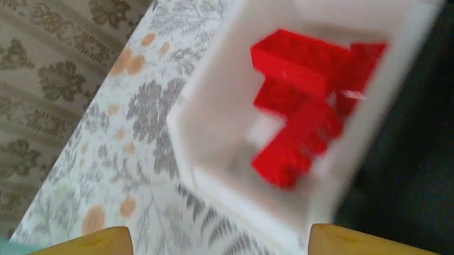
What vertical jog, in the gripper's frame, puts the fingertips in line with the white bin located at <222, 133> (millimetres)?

31 mm down.

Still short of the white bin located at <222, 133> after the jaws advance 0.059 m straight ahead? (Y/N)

Y.

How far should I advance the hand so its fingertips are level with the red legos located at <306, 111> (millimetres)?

112 mm.

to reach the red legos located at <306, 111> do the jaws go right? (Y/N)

Y.

